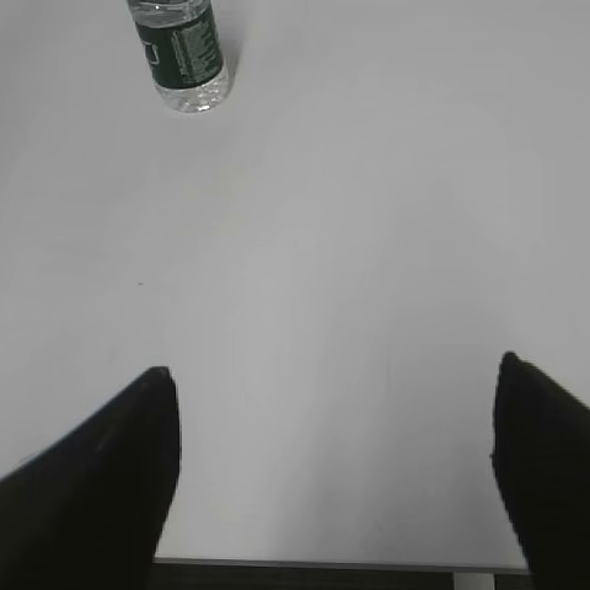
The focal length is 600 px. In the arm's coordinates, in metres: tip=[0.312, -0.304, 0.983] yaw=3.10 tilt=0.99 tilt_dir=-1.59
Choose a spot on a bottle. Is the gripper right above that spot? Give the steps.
Bottle: at (176, 30)
Where the gripper would land: (342, 555)
Offset right in the picture ≈ -0.114 m
Offset up in the picture ≈ 0.341 m
Picture right, in the arm's axes = (cos(yaw), sin(yaw)) = (cos(3.10), sin(3.10)) = (-0.999, 0.042)
Picture up, in the arm's axes = (-sin(yaw), cos(yaw)) = (-0.042, -0.999)
Move = offset right · picture right + offset up · picture up = -0.114 · (-0.999, 0.042) + 0.341 · (-0.042, -0.999) = (0.100, -0.345) m
Goal = tip + move = (0.312, -0.304) + (0.100, -0.345) = (0.412, -0.649) m
Distance to move = √(0.100² + (-0.345)²) = 0.359 m
Lined up (within 0.02 m)? 0.359 ≥ 0.02, so no
